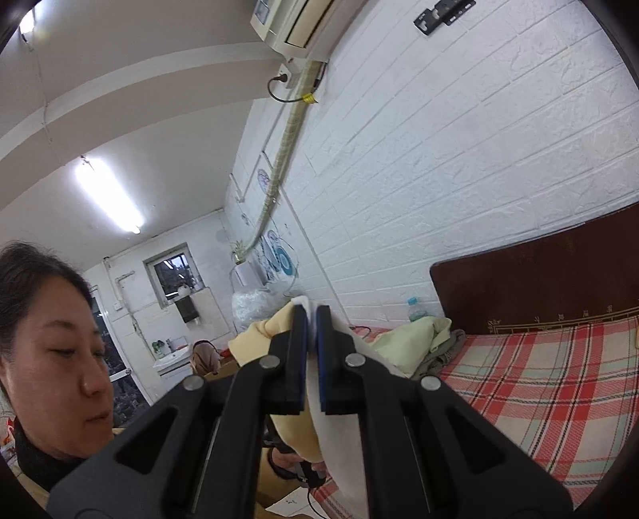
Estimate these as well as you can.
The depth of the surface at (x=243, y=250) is 2.24 m.
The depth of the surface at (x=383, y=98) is 0.57 m.
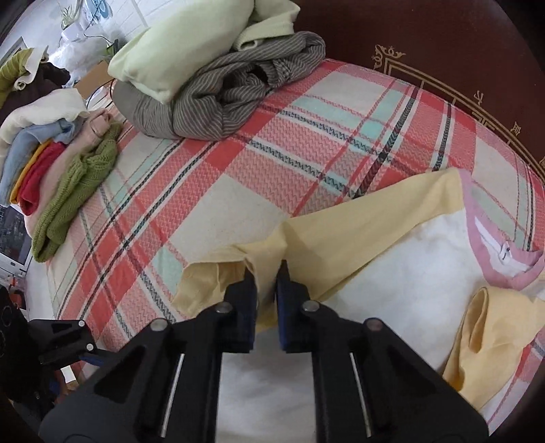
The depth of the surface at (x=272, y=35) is 0.17 m.
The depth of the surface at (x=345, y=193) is 0.15 m.
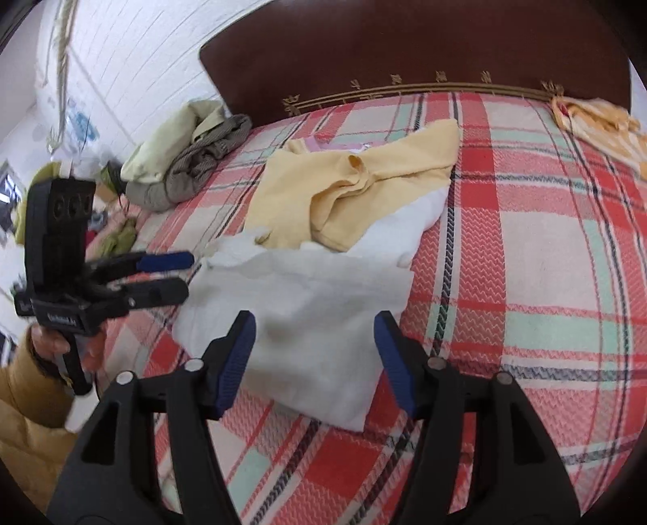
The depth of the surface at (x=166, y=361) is 0.19 m.
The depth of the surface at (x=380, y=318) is 0.10 m.
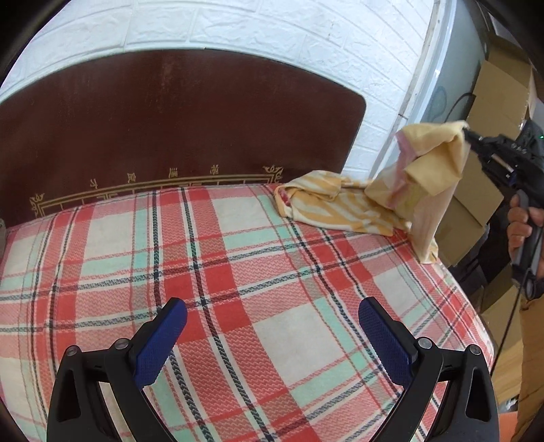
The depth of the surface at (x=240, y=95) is 0.27 m.
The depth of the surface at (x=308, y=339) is 0.21 m.
